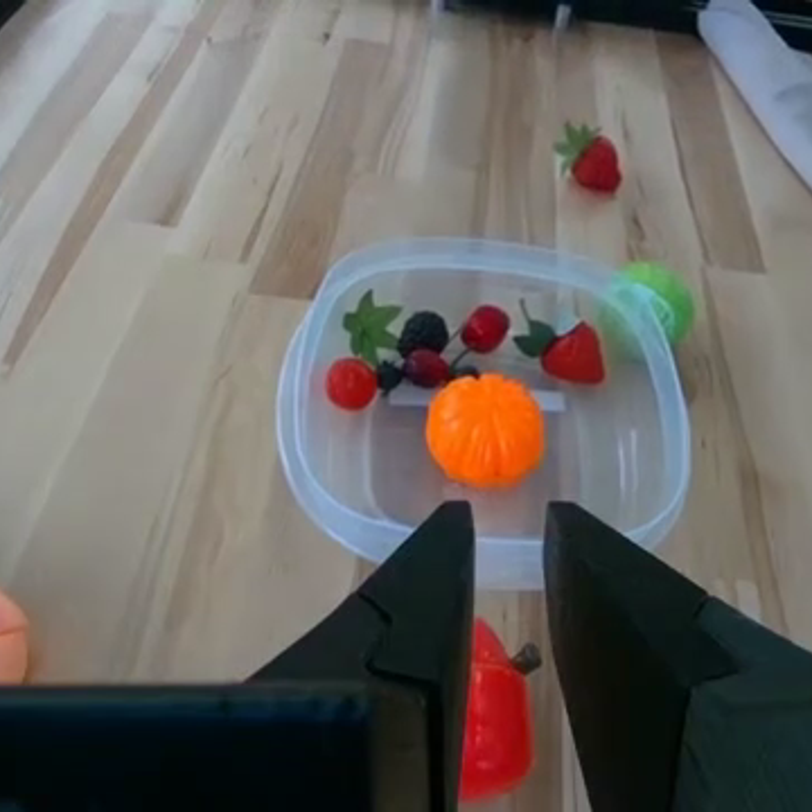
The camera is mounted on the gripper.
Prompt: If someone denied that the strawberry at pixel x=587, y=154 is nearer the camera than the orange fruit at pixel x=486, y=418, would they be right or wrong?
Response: right

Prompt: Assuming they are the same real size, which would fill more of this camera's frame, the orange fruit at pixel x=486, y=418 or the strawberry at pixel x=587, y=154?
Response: the orange fruit

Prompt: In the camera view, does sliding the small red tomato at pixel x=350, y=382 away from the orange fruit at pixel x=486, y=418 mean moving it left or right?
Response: left

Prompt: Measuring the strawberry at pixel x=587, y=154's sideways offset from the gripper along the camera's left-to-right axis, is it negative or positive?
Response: positive

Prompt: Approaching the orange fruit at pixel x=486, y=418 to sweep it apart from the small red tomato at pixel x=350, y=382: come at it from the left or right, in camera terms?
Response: left

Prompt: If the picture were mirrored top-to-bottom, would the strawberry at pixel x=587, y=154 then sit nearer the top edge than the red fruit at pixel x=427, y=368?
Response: no

